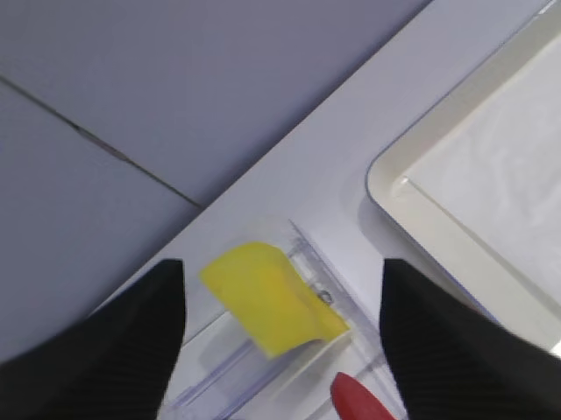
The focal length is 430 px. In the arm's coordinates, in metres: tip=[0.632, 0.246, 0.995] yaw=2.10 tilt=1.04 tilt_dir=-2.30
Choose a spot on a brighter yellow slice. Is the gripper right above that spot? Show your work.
Brighter yellow slice: at (272, 297)
Spot straight below the gripper: (425, 387)
Offset right in the image ≈ -0.068 m
Offset up in the image ≈ 0.046 m
Image right, in the arm's axes = (cos(yaw), sin(yaw)) = (cos(2.10), sin(2.10)) = (-0.505, 0.863)
Image up, in the arm's axes = (-sin(yaw), cos(yaw)) = (-0.863, -0.505)
Move = offset right × image right + offset up × image up = -0.068 × (-0.505, 0.863) + 0.046 × (-0.863, -0.505) = (-0.005, -0.082) m
New position = tip + move = (0.632, 0.246) + (-0.005, -0.082) = (0.627, 0.164) m
Length of the move = √((-0.005)² + (-0.082)²) = 0.082 m
Lined up (within 0.02 m)? 0.082 ≥ 0.02, so no
